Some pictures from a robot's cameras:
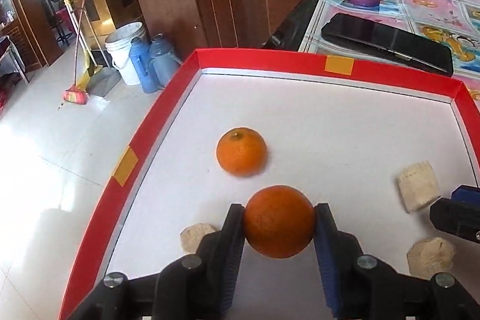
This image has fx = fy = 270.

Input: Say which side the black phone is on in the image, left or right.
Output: Right.
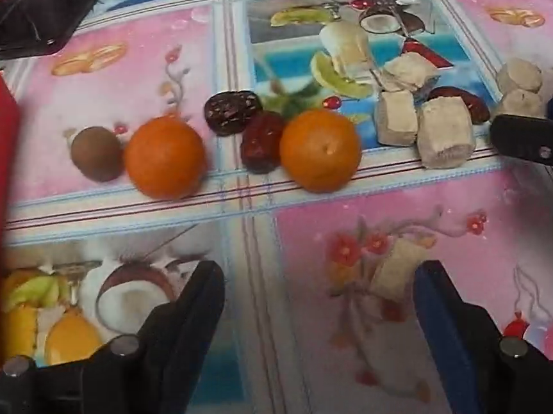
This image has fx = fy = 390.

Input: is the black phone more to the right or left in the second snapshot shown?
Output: Left.
